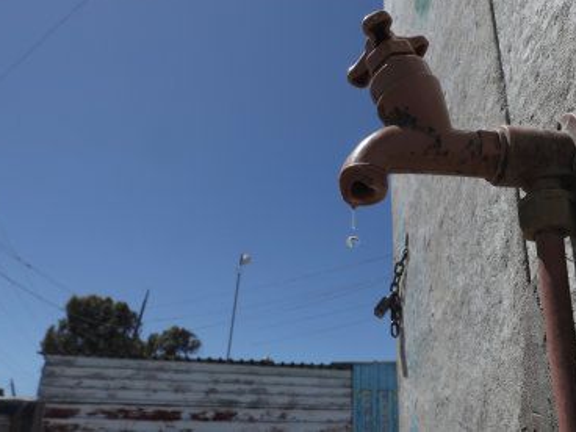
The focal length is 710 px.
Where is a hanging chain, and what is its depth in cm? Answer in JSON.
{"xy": [393, 296], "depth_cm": 113.4}
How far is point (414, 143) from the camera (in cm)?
53.3
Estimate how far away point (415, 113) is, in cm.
54.4
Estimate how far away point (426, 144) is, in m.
0.533
